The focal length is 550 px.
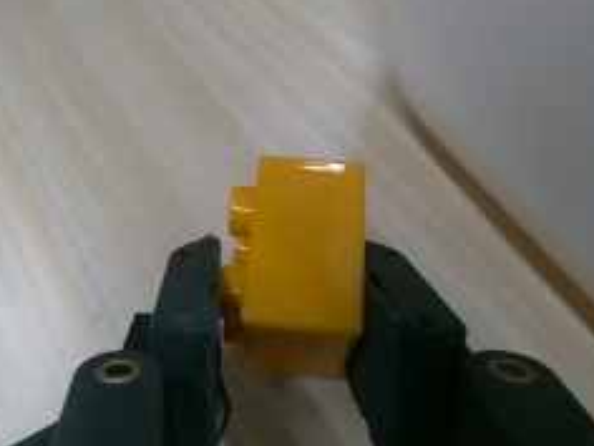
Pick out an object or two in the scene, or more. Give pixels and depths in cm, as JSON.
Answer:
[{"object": "yellow brick", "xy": [300, 263], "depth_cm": 8.5}]

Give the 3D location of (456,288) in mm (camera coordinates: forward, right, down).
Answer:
(122, 34, 14)

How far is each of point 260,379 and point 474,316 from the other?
0.048 metres

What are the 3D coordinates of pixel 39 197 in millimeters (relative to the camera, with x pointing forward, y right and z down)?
(128, -63, -6)

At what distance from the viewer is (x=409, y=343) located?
0.237 feet

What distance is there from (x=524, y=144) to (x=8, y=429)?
0.375 feet

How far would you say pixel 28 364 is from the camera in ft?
0.360

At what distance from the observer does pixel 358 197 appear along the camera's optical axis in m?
0.089

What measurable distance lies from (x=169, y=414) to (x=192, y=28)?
0.386 feet

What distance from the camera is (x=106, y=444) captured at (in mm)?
54

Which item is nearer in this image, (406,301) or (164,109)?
(406,301)

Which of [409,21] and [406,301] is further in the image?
[409,21]

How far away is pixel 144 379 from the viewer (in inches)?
2.56

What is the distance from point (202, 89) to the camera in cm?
14.5

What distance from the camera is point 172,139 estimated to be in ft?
0.452

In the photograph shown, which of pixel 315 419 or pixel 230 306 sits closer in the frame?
pixel 230 306

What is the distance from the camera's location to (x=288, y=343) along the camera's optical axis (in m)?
0.084

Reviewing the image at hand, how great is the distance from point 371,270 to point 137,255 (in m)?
0.060
